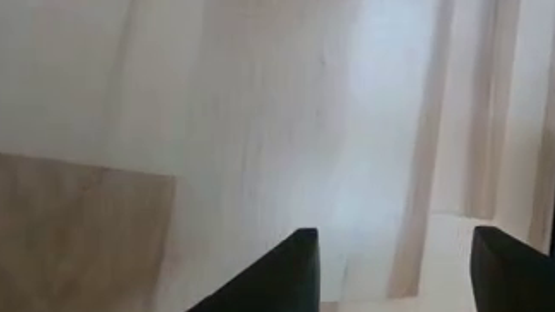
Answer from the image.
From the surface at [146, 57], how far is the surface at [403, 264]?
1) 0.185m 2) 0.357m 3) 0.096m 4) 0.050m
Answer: 3
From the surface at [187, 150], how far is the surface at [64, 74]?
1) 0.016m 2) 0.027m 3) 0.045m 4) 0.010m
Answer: 2
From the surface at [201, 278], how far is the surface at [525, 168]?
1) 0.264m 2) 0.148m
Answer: 2
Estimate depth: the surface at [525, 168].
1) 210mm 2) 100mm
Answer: 1
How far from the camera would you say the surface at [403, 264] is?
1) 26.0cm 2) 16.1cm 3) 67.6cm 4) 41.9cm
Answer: 2
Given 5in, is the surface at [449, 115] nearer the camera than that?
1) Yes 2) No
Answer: 2
